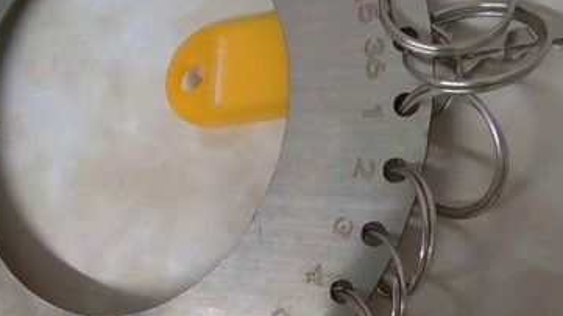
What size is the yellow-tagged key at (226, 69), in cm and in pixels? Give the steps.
Physical size ≈ 2.2 cm
Opposite edges: (221, 21), (233, 124)
Size in pixels = sqrt((233 - 221)^2 + (124 - 21)^2) = 104 px
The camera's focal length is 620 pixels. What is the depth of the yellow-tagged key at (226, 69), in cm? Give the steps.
Depth = focal length * physical size / size in pixels = 620 * 2.2 / 104 = 13.1 cm
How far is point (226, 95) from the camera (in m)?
0.122
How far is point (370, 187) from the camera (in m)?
0.108
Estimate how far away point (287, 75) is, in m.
0.117
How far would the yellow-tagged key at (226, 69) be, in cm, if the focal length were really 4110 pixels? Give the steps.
Depth = focal length * physical size / size in pixels = 4110 * 2.2 / 104 = 86.9 cm
